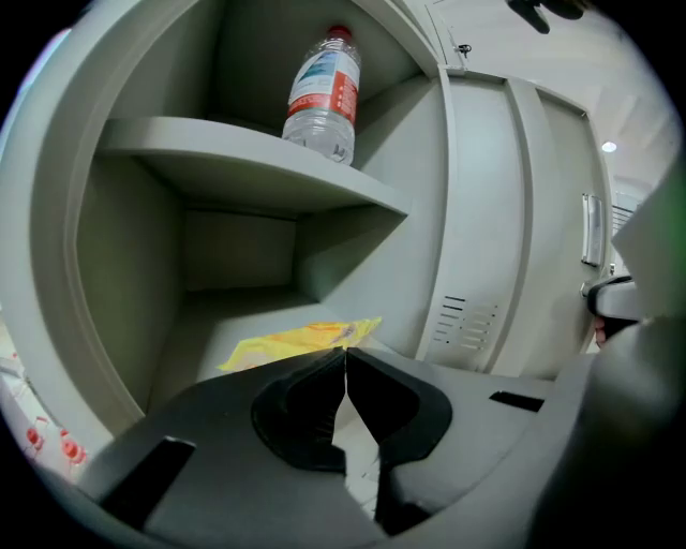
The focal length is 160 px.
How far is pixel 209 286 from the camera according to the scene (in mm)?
352

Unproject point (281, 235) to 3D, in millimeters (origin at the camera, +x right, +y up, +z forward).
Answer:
(-182, 110, 449)

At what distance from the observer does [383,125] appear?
212 millimetres

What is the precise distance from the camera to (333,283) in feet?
1.087

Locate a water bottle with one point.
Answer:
(324, 95)

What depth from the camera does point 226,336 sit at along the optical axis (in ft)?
0.648

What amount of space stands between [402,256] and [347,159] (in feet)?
0.454

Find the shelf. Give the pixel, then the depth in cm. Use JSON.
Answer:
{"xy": [248, 162], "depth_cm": 8.2}

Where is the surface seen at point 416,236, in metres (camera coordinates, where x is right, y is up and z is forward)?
(0.093, 0.047, 0.194)

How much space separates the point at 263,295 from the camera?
1.247 ft

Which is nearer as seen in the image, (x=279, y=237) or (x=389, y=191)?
(x=389, y=191)

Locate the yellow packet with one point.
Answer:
(301, 342)

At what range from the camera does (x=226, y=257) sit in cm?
36.8

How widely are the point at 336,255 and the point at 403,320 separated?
0.179 metres

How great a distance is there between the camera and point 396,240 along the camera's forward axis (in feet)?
0.714

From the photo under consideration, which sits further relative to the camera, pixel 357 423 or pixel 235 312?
pixel 235 312

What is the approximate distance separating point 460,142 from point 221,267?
0.529m

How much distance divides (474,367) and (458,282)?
0.367 ft

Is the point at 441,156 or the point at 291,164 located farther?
the point at 441,156

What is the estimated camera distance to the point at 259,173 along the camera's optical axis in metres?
0.114
